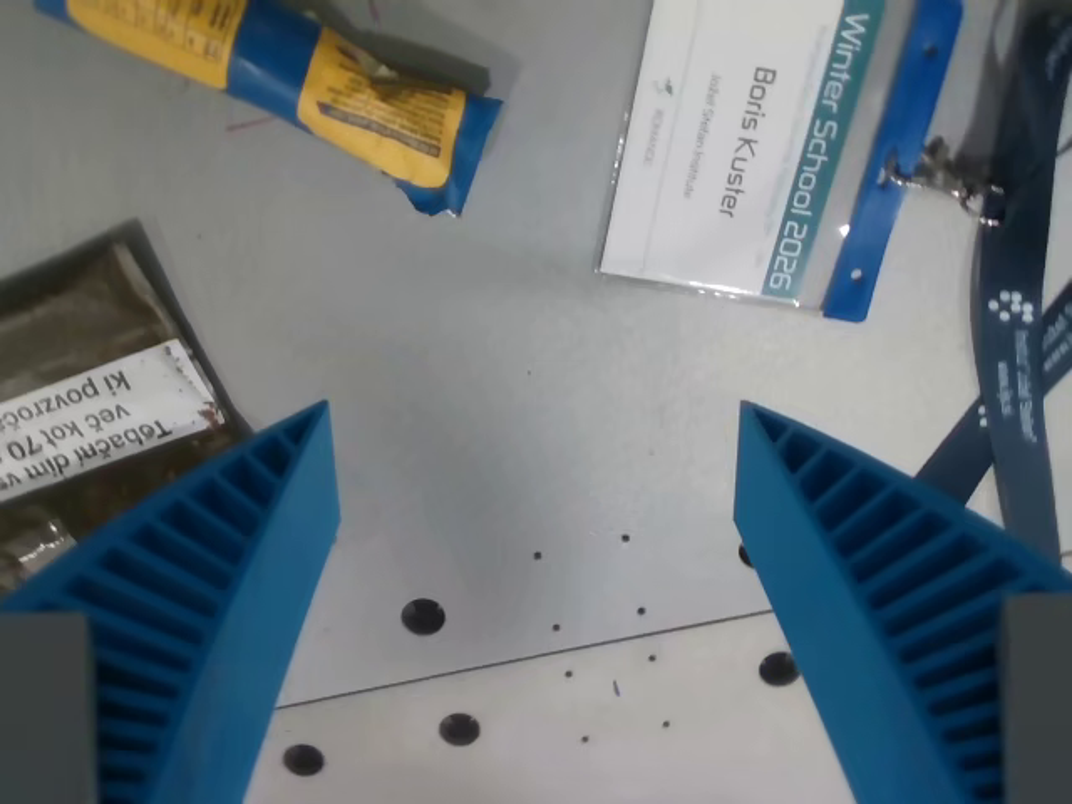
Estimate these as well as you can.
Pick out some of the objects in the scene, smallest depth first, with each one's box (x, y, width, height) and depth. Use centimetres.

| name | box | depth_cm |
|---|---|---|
| blue yellow wrapper | [35, 0, 466, 214] | 31.0 |
| name badge with lanyard | [600, 0, 363, 322] | 34.1 |

